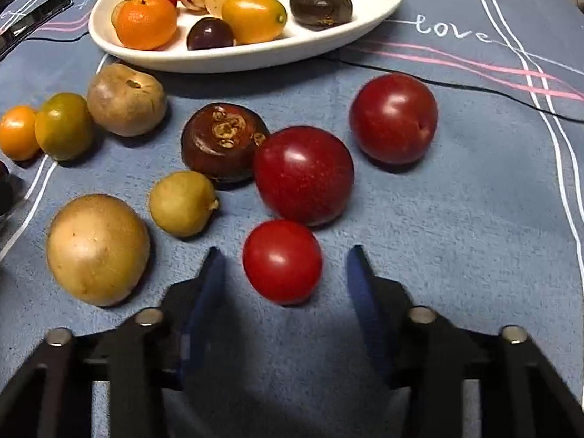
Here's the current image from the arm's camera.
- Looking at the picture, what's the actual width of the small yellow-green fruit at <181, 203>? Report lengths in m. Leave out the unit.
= 0.026
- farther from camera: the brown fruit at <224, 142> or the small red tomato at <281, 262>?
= brown fruit
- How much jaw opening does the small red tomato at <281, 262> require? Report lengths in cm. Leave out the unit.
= 2.9
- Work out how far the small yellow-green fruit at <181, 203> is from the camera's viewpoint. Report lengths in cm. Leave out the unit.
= 11.8
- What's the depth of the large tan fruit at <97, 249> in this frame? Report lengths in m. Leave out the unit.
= 0.098
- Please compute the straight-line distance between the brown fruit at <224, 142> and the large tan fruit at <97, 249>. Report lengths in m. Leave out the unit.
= 0.069
